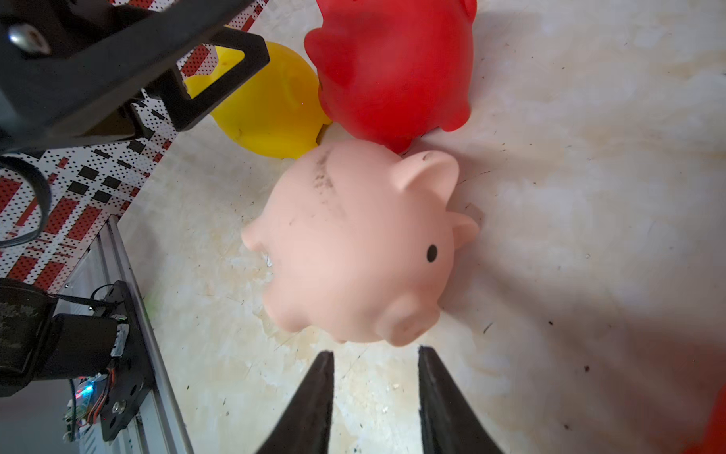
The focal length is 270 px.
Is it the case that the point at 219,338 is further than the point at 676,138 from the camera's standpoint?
Yes

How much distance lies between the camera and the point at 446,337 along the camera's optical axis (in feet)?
0.555

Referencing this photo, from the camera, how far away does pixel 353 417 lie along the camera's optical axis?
0.181 meters

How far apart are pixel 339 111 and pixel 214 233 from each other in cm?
24.1

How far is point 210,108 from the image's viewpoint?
0.184 m

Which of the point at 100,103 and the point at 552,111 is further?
the point at 552,111

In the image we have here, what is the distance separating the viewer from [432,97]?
0.172 meters

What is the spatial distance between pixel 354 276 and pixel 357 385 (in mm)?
113

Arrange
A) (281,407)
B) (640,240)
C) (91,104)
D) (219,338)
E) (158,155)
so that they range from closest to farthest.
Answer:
(91,104)
(640,240)
(281,407)
(219,338)
(158,155)

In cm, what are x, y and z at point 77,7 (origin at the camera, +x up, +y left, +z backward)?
(9.1, 12.7, -12.0)

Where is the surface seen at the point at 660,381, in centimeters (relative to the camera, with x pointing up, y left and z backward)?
(-6.6, -13.6, -11.8)

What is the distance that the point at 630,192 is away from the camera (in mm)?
146

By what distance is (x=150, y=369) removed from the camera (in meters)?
0.301

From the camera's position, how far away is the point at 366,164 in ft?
0.405

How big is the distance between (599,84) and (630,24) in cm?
4.9

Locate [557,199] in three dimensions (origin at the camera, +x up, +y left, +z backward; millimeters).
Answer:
(16, -123, -163)

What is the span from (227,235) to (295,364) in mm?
182

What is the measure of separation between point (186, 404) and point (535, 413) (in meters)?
0.296

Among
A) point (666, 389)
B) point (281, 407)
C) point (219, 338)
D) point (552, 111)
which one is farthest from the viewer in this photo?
point (219, 338)

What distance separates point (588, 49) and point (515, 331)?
19.5 cm

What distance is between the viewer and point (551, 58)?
0.645 ft

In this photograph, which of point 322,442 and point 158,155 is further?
point 158,155

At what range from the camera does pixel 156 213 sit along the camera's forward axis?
45.1 cm
